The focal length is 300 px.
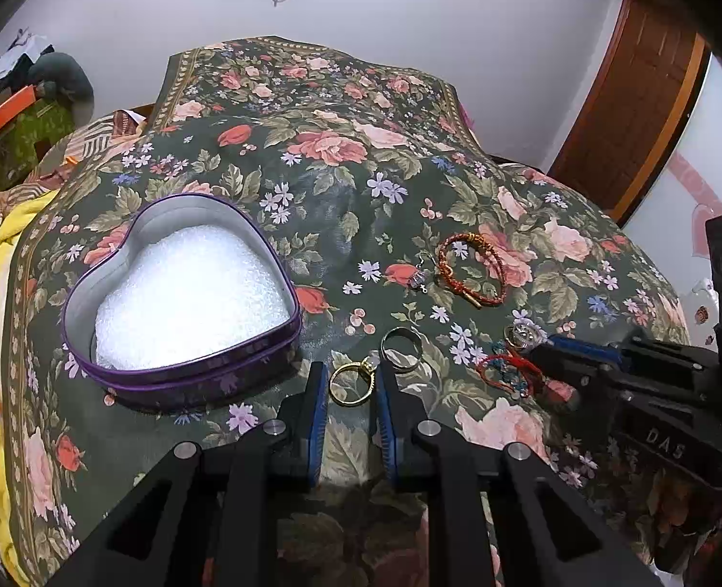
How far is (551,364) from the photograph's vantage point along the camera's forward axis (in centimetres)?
13.4

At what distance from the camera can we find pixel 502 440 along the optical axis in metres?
0.121

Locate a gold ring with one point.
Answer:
(351, 384)

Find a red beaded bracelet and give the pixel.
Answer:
(508, 369)

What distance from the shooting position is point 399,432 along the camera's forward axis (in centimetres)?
7.8

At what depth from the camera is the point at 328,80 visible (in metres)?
0.535

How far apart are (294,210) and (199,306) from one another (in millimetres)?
97

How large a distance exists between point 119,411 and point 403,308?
15.0 cm

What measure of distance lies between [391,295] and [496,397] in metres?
0.081

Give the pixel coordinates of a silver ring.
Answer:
[401,348]

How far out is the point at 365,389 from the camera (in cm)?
12.7

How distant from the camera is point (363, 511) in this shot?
0.090 meters

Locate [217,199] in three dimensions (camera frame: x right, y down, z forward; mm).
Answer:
(-72, -48, 131)

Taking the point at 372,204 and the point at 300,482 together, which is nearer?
the point at 300,482

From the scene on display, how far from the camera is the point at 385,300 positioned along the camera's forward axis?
0.162 metres

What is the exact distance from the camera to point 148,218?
11.7 cm

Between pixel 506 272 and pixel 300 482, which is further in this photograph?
pixel 506 272

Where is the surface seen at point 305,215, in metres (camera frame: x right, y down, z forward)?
(-0.034, -0.049, 0.180)

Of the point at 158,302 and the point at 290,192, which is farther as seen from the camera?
the point at 290,192

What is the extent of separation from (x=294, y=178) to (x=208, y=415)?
152 mm
